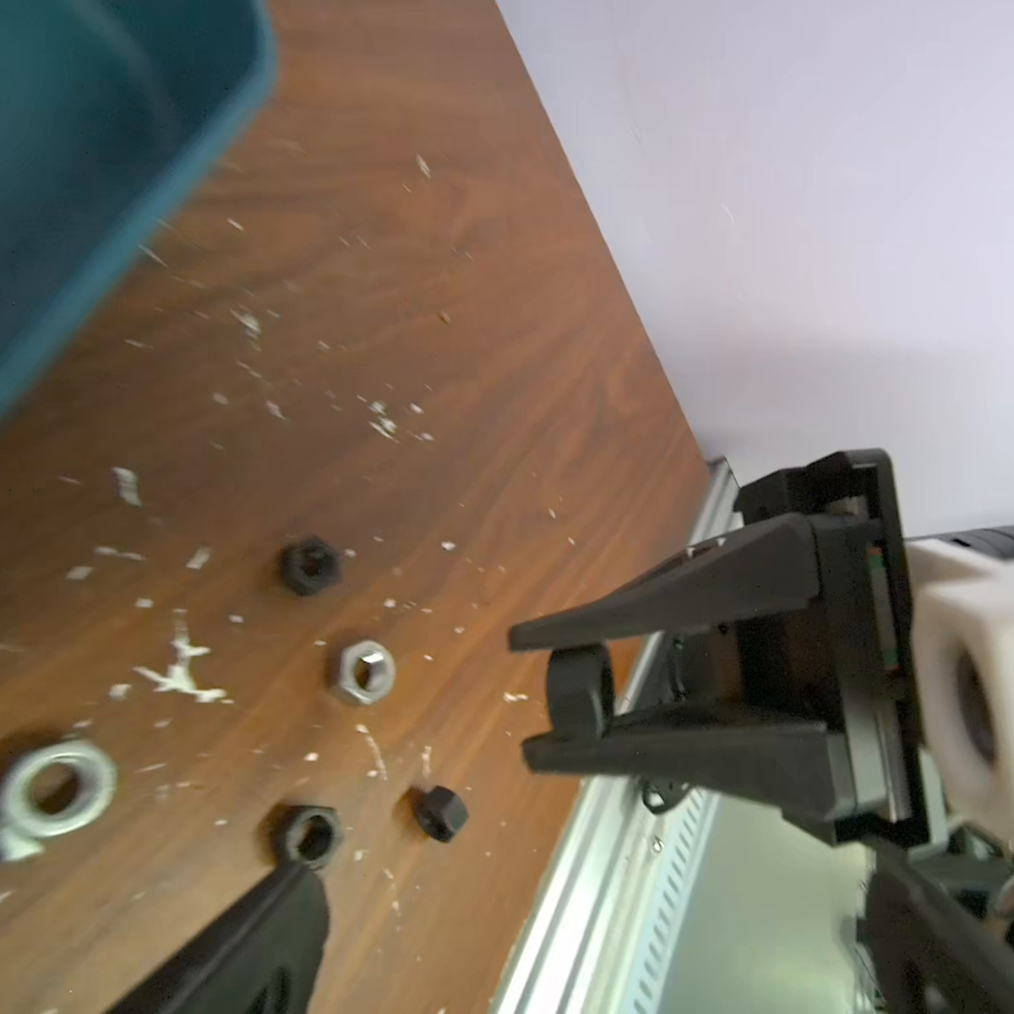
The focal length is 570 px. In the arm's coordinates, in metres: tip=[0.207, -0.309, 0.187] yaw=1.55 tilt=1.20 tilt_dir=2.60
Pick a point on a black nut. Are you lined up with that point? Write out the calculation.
Black nut: pixel (443, 811)
Spot straight below the gripper: (184, 870)
Offset right in the picture ~ 0.089 m
Offset up in the picture ~ 0.021 m
Picture right, in the arm's axes = (cos(yaw), sin(yaw)) = (cos(1.55), sin(1.55)) = (0.021, 1.000)
Picture up, in the arm's axes = (-sin(yaw), cos(yaw)) = (-1.000, 0.021)
Move = offset right * picture right + offset up * picture up = 0.089 * (0.021, 1.000) + 0.021 * (-1.000, 0.021) = (-0.019, 0.089) m
Goal = tip + move = (0.207, -0.309) + (-0.019, 0.089) = (0.188, -0.220) m
Distance to move = sqrt((-0.019)**2 + 0.089**2) = 0.091 m
Lined up (within 0.02 m)? 0.091 >= 0.02, so no
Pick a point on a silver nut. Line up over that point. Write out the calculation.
Silver nut: pixel (363, 678)
Spot straight below the gripper: (184, 870)
Offset right in the picture ~ 0.050 m
Offset up in the picture ~ 0.070 m
Picture right, in the arm's axes = (cos(yaw), sin(yaw)) = (cos(1.55), sin(1.55)) = (0.021, 1.000)
Picture up, in the arm's axes = (-sin(yaw), cos(yaw)) = (-1.000, 0.021)
Move = offset right * picture right + offset up * picture up = 0.050 * (0.021, 1.000) + 0.070 * (-1.000, 0.021) = (-0.069, 0.051) m
Goal = tip + move = (0.207, -0.309) + (-0.069, 0.051) = (0.138, -0.258) m
Distance to move = sqrt((-0.069)**2 + 0.051**2) = 0.086 m
Lined up before moving (within 0.02 m)? 0.086 >= 0.02, so no
